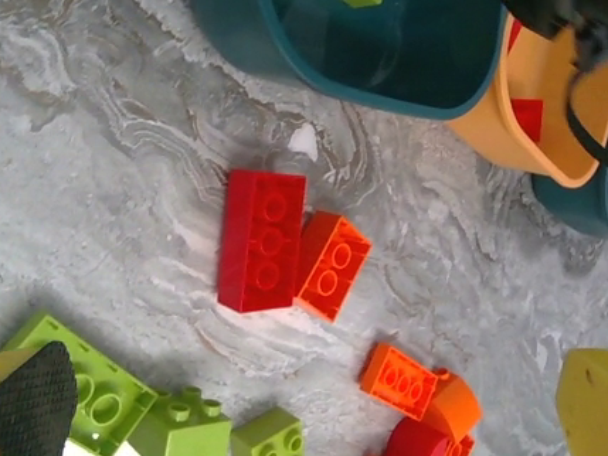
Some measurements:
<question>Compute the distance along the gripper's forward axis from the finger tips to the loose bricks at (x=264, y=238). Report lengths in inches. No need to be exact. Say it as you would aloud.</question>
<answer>six inches</answer>
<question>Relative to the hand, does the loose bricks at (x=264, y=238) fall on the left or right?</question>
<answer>left</answer>
